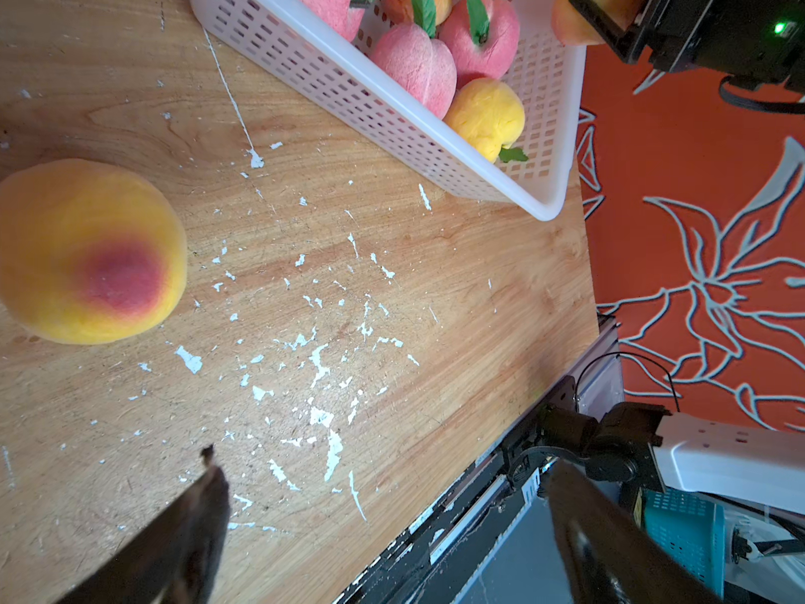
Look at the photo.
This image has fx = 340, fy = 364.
To drop the peach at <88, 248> out of the shot soonest, which way should the camera pan, right or left?
(a) right
(b) left
Answer: (a)
If only the right half of the picture were kept, would the peach be cropped out?
(a) no
(b) yes
Answer: (b)
Would the basket at <548, 70> get closer to the centre if the camera's view shifted right?
(a) no
(b) yes
Answer: (b)
